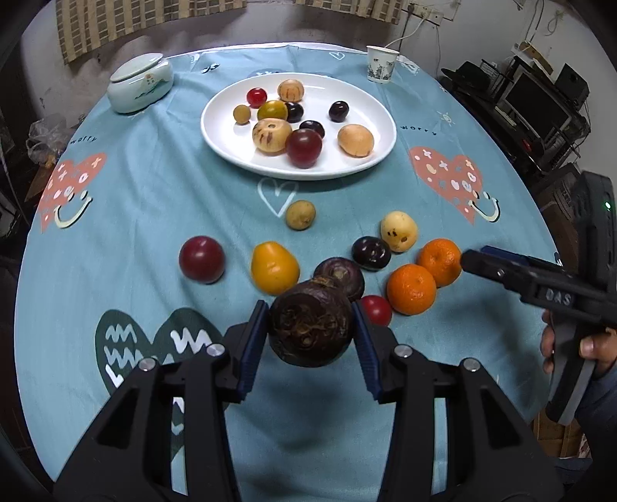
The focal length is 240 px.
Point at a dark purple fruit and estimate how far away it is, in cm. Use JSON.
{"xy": [343, 272], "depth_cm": 18.9}
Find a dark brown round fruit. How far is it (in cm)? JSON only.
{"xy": [311, 326], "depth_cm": 10.1}
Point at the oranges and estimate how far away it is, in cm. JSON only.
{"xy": [440, 262], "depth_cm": 18.8}
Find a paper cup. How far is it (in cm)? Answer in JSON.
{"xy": [382, 64], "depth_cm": 37.4}
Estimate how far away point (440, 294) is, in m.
0.21
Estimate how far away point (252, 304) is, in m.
0.18
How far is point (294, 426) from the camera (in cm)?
14.2
